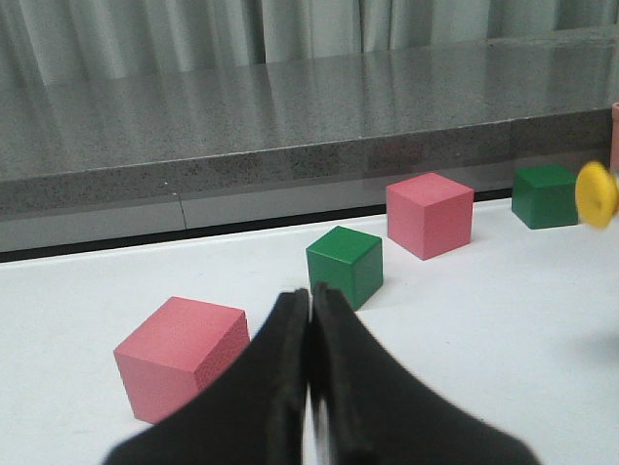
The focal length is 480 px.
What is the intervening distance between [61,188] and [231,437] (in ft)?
1.71

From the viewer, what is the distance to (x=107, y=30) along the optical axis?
101.5cm

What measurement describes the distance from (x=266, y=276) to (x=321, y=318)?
373 millimetres

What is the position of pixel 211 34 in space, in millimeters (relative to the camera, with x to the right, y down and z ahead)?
(-225, -453, 1084)

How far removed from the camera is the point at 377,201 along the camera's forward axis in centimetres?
56.1

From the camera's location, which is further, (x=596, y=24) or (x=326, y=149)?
(x=596, y=24)

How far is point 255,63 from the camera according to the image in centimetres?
109.5

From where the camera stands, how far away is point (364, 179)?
54.2 cm

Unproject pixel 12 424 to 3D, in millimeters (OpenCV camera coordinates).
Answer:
(-208, 134, 342)

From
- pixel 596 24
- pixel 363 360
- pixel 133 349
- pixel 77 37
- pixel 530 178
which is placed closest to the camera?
pixel 363 360

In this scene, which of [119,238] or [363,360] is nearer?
[363,360]

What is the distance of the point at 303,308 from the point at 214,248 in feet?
1.41

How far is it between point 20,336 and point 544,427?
41.8 cm

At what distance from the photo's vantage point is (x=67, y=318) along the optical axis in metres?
0.45

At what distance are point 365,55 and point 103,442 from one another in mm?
926

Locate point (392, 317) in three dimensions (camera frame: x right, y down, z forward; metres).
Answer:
(0.069, 0.070, 0.403)

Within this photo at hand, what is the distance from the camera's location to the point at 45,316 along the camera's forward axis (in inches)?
17.80

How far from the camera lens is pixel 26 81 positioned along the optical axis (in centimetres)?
110.3

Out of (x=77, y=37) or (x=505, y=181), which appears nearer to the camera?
(x=505, y=181)

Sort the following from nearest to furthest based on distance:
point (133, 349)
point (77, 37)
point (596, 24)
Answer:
point (133, 349), point (77, 37), point (596, 24)

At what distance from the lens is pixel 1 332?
17.16 inches

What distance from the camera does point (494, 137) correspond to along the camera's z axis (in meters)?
0.53

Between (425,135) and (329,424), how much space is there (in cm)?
47.2
